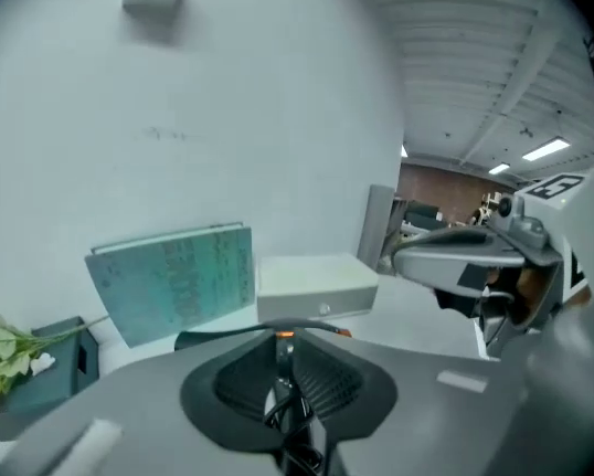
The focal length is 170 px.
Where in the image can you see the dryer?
(216, 342)

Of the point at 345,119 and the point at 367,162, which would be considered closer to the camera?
the point at 345,119

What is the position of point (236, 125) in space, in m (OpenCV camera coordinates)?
(-0.110, -0.214, 0.273)

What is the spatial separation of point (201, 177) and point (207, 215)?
7.0cm

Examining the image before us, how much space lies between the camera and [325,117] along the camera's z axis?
455 mm

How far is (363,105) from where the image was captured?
2.064ft

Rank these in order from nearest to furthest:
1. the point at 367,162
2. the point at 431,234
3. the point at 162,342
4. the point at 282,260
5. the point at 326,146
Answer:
1. the point at 431,234
2. the point at 162,342
3. the point at 282,260
4. the point at 326,146
5. the point at 367,162

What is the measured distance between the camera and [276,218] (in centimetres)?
41.8

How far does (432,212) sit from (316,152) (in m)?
3.522

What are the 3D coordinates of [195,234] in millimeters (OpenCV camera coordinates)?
(-148, -7, 221)

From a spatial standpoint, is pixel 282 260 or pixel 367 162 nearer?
pixel 282 260

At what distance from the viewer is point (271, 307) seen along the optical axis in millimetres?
276

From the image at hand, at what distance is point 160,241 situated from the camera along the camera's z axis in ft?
0.613

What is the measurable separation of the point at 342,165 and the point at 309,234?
11.91 inches

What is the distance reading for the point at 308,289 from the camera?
0.944 feet

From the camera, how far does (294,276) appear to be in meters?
0.327

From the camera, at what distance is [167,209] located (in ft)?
0.736

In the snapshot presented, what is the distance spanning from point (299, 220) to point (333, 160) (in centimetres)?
25.5
